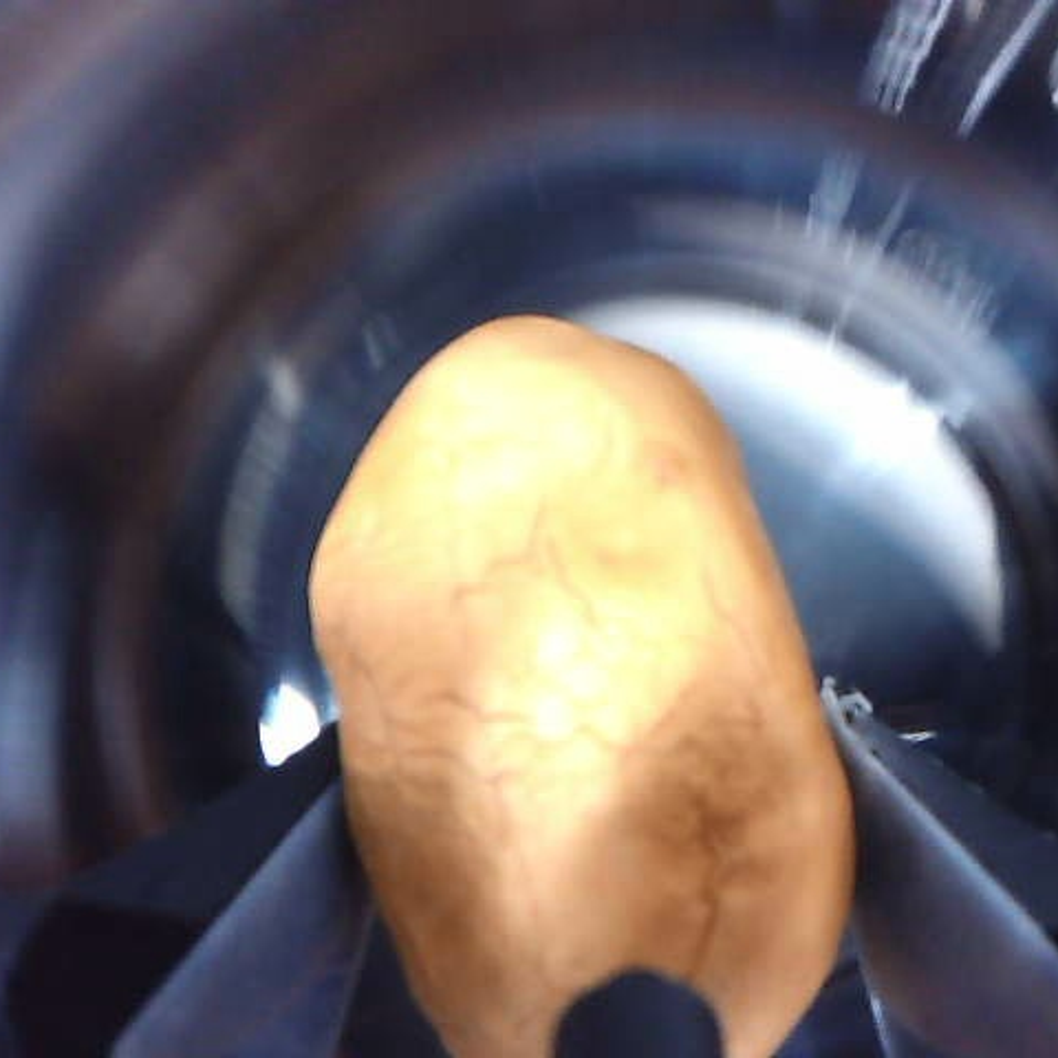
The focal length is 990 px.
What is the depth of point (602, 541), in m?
0.093
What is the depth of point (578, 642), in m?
0.088
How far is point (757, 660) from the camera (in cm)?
9.4
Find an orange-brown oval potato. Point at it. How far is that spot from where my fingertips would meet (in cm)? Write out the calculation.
Where the fingertips would meet: at (624, 717), depth ≈ 13.4 cm
Orange-brown oval potato: at (576, 706), depth ≈ 8.6 cm
Ahead = object depth - fingertip depth = 8.6 - 13.4 = -4.8 cm
Right of the fingertips ≈ -0.4 cm
Down from the fingertips ≈ -1.0 cm
Total distance = sqrt(ahead^2 + right^2 + down^2) = sqrt((-4.8)^2 + (-0.4)^2 + (-1.0)^2) = 4.9 cm
